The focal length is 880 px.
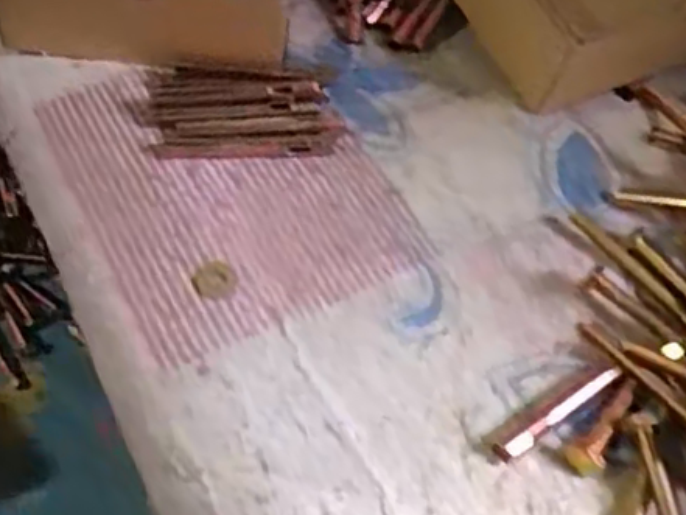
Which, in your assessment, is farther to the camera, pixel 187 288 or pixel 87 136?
pixel 87 136

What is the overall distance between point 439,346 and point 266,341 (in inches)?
3.60

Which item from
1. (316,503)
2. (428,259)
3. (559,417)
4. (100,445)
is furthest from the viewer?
(100,445)

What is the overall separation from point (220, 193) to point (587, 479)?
0.785 feet

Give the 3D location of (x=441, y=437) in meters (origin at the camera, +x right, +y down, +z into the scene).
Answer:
(0.047, 0.087, 0.443)

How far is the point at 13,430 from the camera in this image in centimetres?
90.9

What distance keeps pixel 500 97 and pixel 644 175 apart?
102mm

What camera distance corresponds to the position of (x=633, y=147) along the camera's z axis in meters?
0.581

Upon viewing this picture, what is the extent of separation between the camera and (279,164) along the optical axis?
51.6cm

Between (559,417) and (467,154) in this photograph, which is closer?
(559,417)

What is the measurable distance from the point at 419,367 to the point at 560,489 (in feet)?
0.283

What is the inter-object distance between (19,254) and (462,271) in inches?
26.29

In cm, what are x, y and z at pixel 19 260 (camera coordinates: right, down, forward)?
(-37.4, 0.4, 100.1)

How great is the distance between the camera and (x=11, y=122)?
0.531 metres

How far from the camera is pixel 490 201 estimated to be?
0.528m

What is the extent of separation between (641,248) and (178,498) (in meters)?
0.286

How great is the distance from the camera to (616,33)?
0.600 m

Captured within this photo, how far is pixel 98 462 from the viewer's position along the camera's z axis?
0.894m

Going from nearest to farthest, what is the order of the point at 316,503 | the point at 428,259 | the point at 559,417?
1. the point at 316,503
2. the point at 559,417
3. the point at 428,259

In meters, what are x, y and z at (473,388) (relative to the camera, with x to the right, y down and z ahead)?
(0.066, 0.066, 0.464)

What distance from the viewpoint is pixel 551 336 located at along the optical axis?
487 millimetres

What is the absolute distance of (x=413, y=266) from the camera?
0.500 metres

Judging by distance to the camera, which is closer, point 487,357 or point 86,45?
point 487,357
